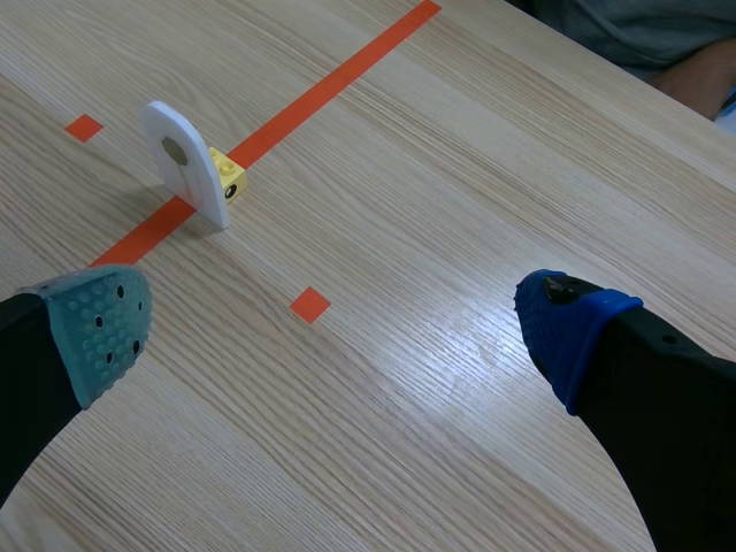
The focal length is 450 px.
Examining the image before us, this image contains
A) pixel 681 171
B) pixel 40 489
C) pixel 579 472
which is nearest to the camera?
pixel 40 489

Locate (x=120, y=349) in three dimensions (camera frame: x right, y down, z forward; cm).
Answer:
(-5.5, 1.6, 9.7)

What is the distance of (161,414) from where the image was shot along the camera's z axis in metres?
0.258

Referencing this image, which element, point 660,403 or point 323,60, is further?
point 323,60

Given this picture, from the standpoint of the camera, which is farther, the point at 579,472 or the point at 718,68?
the point at 718,68

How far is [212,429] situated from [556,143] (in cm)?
35.5

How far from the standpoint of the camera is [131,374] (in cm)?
26.4

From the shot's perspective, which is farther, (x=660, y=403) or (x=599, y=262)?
(x=599, y=262)

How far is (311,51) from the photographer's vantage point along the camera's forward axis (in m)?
0.397

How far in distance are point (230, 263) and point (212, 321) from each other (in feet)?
0.136

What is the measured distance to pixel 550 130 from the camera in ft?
1.316

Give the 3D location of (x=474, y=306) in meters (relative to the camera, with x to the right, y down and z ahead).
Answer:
(0.071, 0.023, 0.317)

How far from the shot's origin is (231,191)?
318 millimetres

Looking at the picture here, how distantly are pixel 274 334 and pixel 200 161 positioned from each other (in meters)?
0.113

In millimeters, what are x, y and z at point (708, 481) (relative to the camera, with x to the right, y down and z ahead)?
(48, 30, 64)

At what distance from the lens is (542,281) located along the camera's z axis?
0.335ft

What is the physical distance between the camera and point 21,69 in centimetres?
34.3

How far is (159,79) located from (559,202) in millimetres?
340

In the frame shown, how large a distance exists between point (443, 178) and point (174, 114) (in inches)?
7.96

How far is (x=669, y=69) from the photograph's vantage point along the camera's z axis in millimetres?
507

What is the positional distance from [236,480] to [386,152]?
0.257 m

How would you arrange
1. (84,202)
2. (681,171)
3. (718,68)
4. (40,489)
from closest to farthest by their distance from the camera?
(40,489) → (84,202) → (681,171) → (718,68)

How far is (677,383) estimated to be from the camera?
0.069 metres
